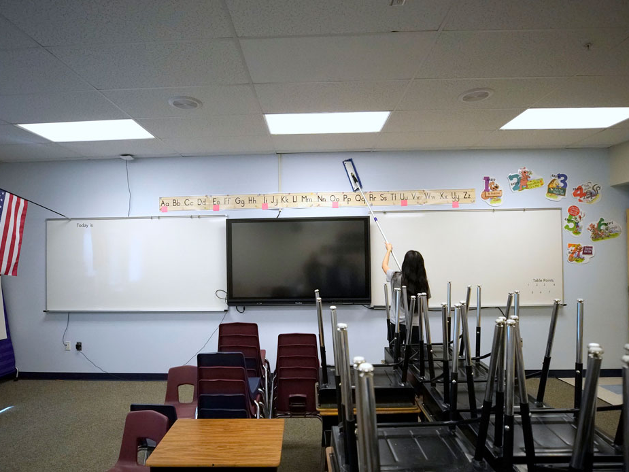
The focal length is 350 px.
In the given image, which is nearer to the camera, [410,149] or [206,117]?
[206,117]

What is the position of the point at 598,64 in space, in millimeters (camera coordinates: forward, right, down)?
(2329, 1836, -1116)

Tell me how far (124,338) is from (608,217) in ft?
20.1

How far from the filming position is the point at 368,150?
430 centimetres

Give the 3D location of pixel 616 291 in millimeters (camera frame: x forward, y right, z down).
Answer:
(4336, 3632, 668)

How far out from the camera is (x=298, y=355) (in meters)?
2.64

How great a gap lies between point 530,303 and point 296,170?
129 inches

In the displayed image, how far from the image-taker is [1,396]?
374cm

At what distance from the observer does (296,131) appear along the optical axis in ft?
11.7

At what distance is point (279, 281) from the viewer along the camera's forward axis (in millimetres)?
4184

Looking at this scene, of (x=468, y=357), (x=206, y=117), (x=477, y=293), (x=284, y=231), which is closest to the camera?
(x=468, y=357)

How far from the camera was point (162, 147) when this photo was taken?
3.93 metres

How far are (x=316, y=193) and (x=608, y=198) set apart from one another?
11.5ft

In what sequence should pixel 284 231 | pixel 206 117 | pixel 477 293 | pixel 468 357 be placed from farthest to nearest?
pixel 284 231 > pixel 206 117 > pixel 477 293 > pixel 468 357

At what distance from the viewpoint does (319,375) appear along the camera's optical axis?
215 cm

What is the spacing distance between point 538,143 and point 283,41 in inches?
137

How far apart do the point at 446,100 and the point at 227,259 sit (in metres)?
2.86

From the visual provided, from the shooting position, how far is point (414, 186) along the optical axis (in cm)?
435

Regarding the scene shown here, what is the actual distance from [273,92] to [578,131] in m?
3.21

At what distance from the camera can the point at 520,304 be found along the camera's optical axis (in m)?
4.39

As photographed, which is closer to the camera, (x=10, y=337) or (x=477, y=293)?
(x=477, y=293)

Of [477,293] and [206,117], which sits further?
[206,117]

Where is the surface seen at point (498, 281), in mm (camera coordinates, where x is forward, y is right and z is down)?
(4297, 2226, 548)
